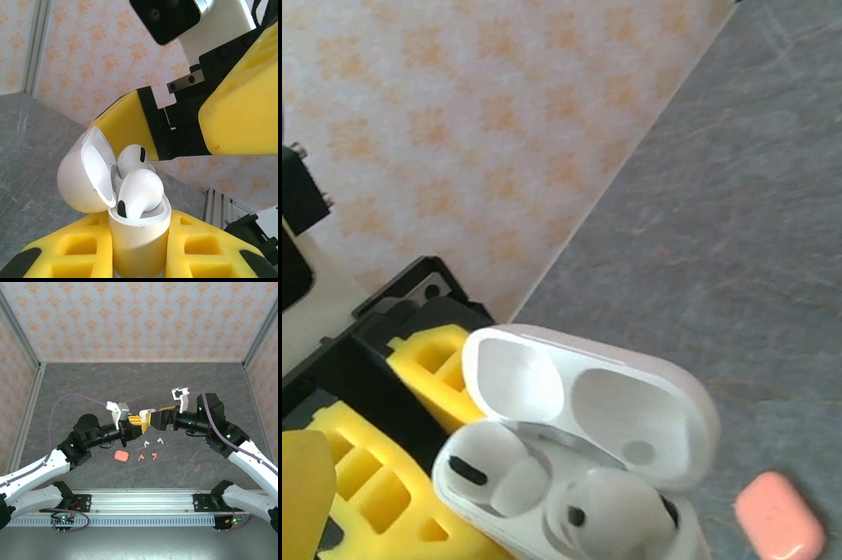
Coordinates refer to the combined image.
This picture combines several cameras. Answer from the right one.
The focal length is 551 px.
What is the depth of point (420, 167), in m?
0.708
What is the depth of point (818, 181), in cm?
50.4
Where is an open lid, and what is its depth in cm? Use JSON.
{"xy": [591, 400], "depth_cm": 10.3}
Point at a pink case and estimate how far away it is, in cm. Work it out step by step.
Location: (778, 521)
Edges: (750, 543), (808, 503)
Size in the image = √((808 - 750)² + (543 - 503)²) = 70 px
Physical size ≈ 4.7 cm
Distance from the camera = focal length × physical size / size in the image = 551 × 4.7 / 70 = 37.0 cm
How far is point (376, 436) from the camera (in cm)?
13.1
